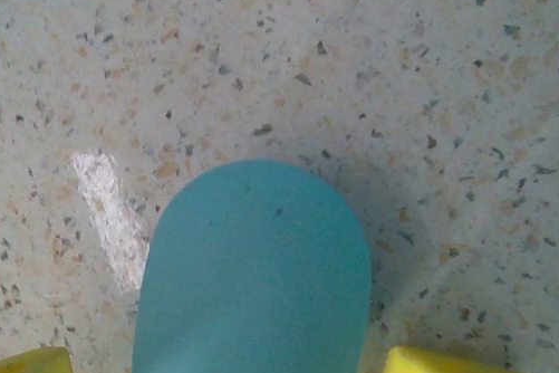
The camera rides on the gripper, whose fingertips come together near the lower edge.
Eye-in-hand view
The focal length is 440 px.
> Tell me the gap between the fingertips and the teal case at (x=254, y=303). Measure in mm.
24 mm
